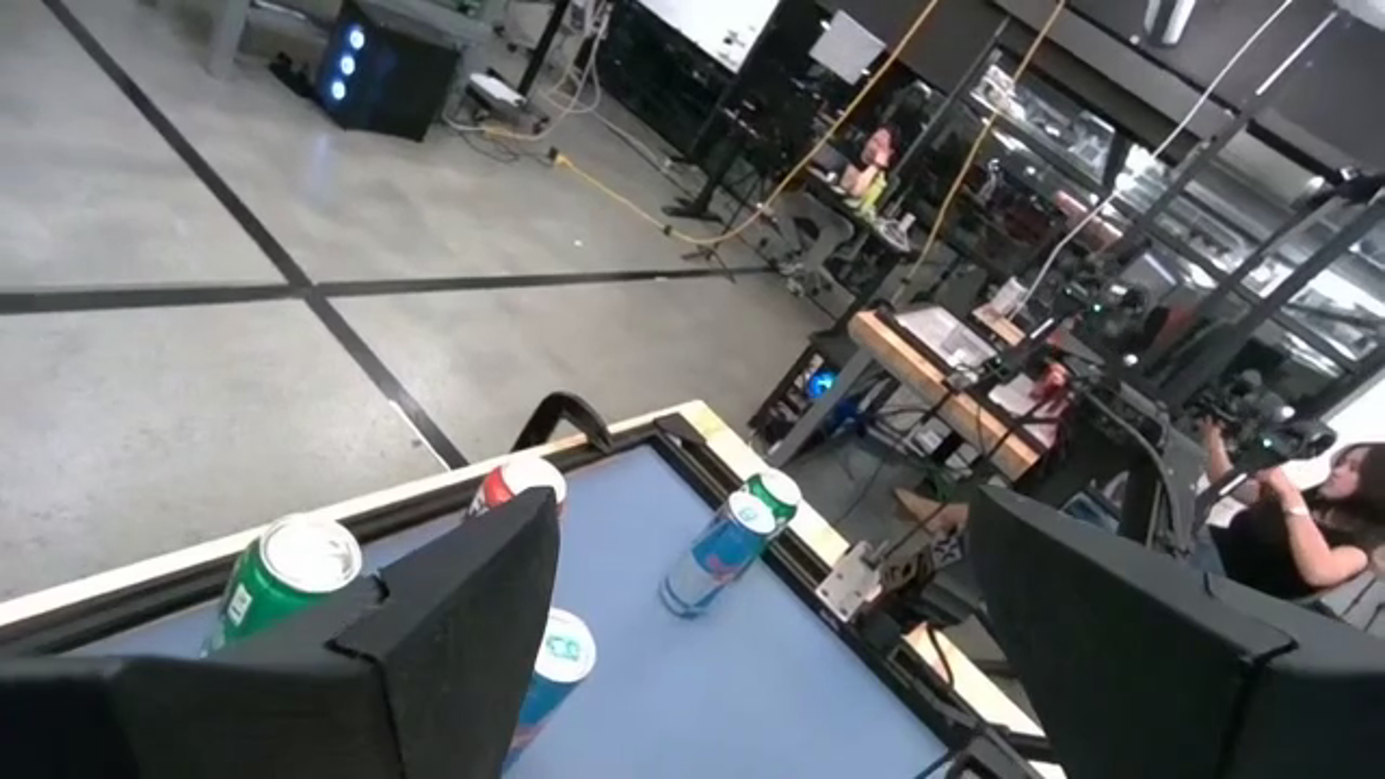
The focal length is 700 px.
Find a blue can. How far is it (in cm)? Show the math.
Pixel: (739, 533)
Edge pixels: (697, 540), (739, 574)
Apparent size = √((739 − 697)² + (574 − 540)²) = 54 px
Actual size ≈ 5.1 cm
Distance = focal length × actual size / apparent size = 700 × 5.1 / 54 = 66.1 cm
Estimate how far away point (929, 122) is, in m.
3.818
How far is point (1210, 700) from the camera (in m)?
0.062
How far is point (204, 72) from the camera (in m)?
2.539
